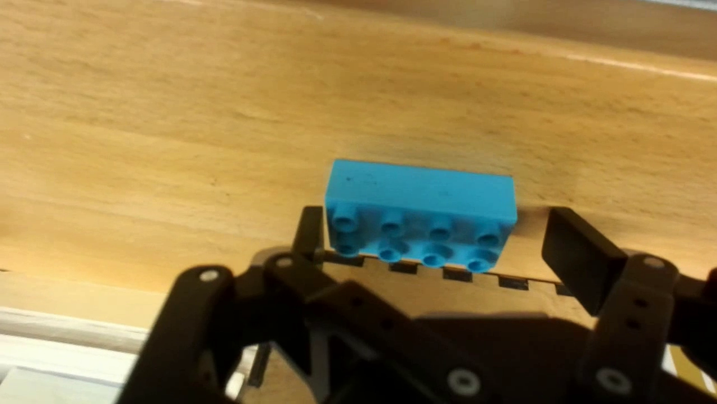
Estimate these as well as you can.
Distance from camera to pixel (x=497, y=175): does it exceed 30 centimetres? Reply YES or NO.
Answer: NO
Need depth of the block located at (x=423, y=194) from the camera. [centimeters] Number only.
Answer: 13.9
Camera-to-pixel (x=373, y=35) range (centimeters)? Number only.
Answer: 11.2
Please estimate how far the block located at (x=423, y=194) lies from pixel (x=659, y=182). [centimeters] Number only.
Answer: 7.8
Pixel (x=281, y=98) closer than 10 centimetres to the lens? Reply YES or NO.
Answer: NO
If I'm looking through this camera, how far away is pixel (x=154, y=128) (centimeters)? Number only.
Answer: 15.2
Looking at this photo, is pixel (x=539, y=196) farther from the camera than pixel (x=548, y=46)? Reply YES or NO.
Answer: YES
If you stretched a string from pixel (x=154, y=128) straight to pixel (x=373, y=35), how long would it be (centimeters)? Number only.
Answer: 9.1
